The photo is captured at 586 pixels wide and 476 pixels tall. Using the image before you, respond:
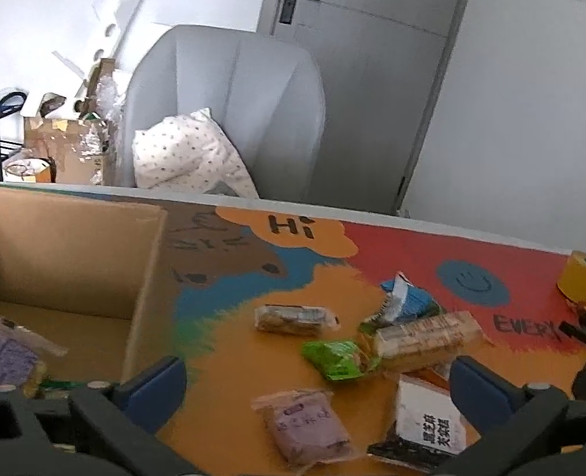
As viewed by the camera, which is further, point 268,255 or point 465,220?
point 465,220

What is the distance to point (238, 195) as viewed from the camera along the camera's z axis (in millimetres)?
947

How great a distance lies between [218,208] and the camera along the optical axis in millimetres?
497

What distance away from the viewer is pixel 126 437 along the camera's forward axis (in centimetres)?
7.2

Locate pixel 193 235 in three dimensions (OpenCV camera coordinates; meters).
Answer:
(-0.102, -0.003, 0.437)

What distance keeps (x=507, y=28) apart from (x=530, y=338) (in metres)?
1.412

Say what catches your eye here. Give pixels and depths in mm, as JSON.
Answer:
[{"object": "brown bar", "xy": [295, 318], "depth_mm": 331}, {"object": "cardboard box", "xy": [52, 242], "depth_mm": 264}, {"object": "purple packet", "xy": [305, 424], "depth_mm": 240}, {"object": "grey chair", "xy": [232, 109], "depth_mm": 1015}, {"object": "blue packet", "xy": [408, 300], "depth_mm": 342}, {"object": "black-and-white packet", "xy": [425, 430], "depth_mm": 241}]

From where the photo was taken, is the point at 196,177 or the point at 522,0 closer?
the point at 196,177

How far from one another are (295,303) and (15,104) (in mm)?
1777

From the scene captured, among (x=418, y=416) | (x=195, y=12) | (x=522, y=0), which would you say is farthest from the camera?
(x=195, y=12)

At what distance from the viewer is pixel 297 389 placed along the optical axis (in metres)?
0.291

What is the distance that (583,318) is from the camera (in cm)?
41.7

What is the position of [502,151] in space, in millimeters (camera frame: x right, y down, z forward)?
(720, -310, 1351)

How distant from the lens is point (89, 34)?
1.611 metres

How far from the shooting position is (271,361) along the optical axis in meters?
0.310

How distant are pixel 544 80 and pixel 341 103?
0.959 metres

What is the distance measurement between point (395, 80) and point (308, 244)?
1.631 m

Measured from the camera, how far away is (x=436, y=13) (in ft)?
5.556
